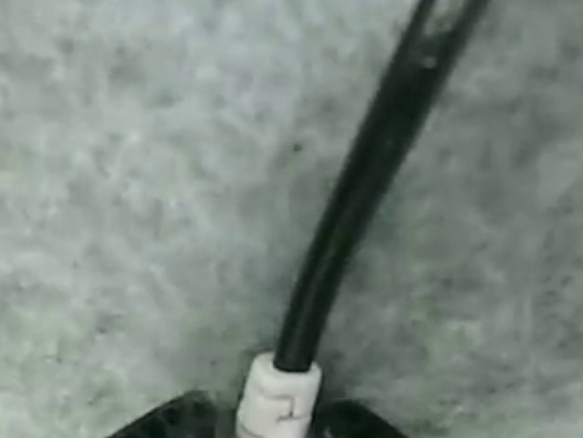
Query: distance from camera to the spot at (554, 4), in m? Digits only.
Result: 0.090
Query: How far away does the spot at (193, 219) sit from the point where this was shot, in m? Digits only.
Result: 0.106
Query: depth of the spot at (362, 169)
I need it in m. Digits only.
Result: 0.095
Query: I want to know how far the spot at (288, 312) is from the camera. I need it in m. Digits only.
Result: 0.110
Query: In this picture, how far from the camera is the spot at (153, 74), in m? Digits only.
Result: 0.095
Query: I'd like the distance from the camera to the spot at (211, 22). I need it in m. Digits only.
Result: 0.092
